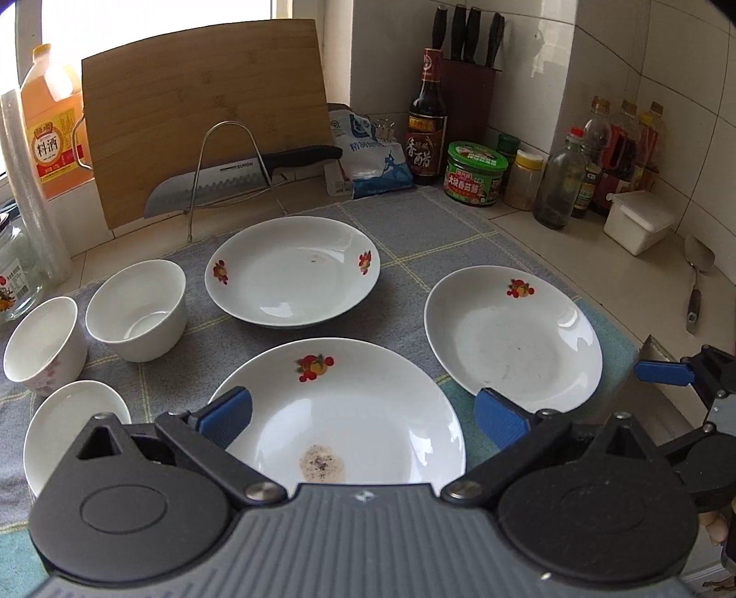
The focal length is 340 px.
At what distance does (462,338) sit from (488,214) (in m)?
0.287

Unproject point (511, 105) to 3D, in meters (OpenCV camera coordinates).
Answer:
(0.268, -0.371, 0.508)

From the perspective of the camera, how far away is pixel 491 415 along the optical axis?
4.82 inches

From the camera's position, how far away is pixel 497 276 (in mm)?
350

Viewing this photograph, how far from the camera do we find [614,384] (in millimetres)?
279

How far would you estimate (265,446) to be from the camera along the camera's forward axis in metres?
0.225

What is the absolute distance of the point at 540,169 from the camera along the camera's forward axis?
486 millimetres

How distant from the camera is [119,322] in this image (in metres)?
0.283

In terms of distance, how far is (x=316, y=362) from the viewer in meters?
0.268

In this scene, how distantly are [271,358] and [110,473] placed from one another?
0.676 feet

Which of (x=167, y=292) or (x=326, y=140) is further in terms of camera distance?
(x=326, y=140)

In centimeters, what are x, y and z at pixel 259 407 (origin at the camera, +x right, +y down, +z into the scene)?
(-8.0, 7.5, 24.3)

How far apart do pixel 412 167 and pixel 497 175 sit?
0.482 feet

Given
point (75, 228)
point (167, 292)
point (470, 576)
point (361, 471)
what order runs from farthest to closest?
point (75, 228) > point (167, 292) > point (361, 471) > point (470, 576)

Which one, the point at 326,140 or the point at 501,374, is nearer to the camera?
the point at 501,374

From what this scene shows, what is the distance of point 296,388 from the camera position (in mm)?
262

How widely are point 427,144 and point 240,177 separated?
11.96 inches

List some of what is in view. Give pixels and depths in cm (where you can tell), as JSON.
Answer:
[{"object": "bamboo cutting board", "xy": [203, 111], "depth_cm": 36.5}, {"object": "grey-green cloth", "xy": [414, 230], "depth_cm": 45.5}, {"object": "knife block", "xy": [465, 88], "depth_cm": 48.5}, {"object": "wire rack", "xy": [230, 175]}, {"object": "spatula", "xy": [697, 285]}, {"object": "white box", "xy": [640, 221], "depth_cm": 42.4}]
